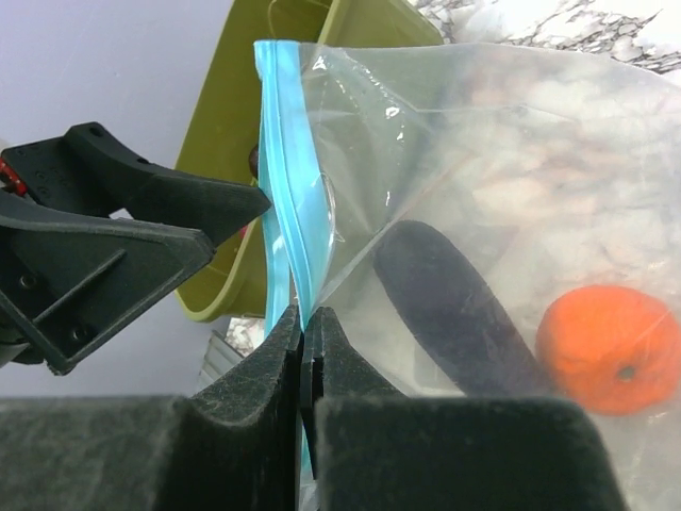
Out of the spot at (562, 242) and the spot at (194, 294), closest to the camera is the spot at (562, 242).
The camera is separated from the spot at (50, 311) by 7.2 inches.
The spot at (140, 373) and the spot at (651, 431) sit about 26.9 inches from each other.
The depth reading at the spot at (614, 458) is 11.4 inches.
